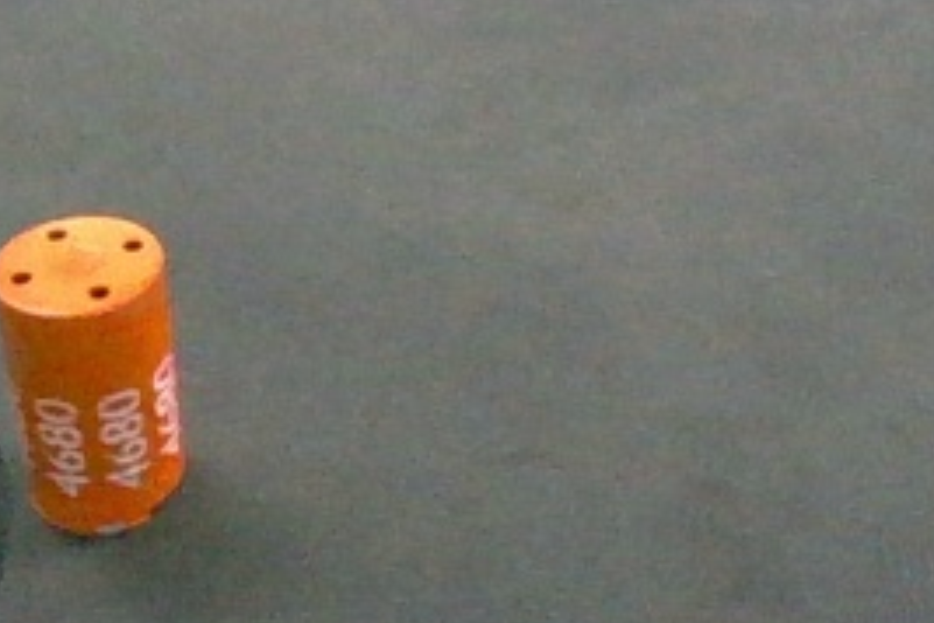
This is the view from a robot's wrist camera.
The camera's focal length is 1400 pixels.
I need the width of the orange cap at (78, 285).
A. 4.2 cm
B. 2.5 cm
A

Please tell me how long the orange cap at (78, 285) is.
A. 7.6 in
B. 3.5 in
B

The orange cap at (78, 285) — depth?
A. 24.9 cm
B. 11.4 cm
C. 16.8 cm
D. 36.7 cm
D

